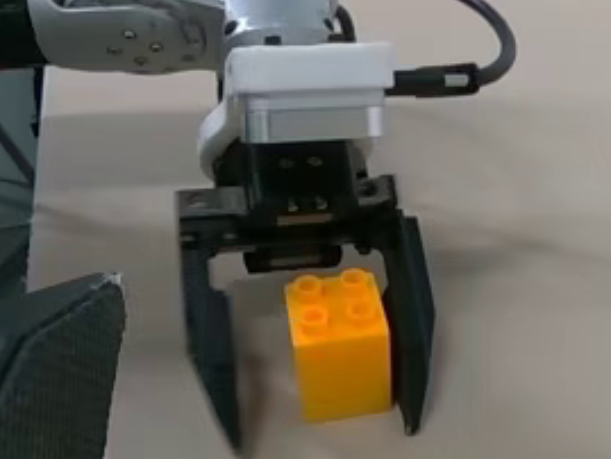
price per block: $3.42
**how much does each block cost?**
each block costs $3.42.

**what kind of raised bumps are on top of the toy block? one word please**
studs

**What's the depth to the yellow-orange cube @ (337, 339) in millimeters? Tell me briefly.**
I'd estimate 276 millimeters.

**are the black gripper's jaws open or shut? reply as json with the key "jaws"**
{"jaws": "open"}

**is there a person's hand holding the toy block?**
no, there's no hand on it, just a robot gripper around it.

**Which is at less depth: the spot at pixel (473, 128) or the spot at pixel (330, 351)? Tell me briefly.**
The nearer one is the spot at pixel (330, 351).

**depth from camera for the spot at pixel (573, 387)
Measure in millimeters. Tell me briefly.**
It's about 296 millimeters away.

